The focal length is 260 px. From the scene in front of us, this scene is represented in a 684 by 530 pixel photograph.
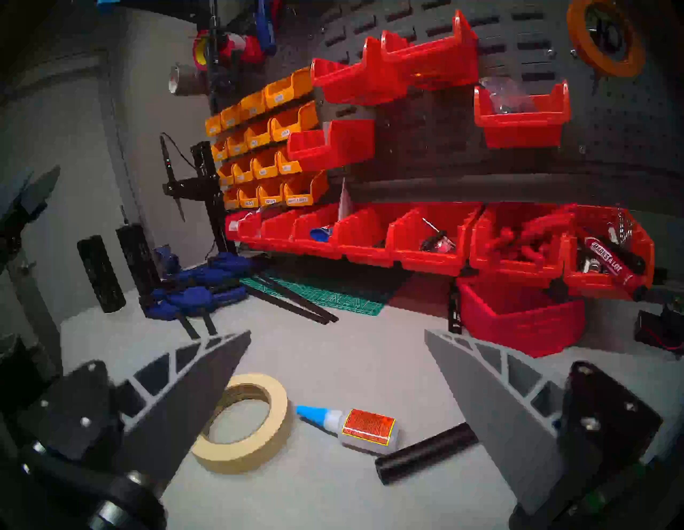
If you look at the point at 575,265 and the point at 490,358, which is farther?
the point at 575,265

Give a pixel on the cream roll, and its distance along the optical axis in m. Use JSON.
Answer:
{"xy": [236, 459], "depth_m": 0.208}

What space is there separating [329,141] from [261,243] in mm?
284

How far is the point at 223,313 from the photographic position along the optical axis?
52.3 cm

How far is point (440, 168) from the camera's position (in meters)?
0.47

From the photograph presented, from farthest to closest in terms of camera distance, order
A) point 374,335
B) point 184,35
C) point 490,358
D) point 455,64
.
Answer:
point 184,35 → point 374,335 → point 455,64 → point 490,358

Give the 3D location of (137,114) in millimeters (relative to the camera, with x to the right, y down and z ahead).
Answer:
(-1337, -993, 1480)

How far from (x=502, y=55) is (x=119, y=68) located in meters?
2.46

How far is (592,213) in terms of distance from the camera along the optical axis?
1.034 feet

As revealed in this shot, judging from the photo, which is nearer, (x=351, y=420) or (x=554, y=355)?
(x=351, y=420)

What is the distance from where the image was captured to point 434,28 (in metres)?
0.37

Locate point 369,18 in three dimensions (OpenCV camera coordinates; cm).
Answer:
(6.2, -46.8, 42.4)

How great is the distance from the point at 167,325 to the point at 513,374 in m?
0.60

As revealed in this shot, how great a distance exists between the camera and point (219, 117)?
27.10 inches

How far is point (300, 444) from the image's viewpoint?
241mm

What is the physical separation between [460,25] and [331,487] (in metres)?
0.49

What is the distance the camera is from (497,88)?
272 millimetres

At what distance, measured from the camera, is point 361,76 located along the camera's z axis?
0.34 meters
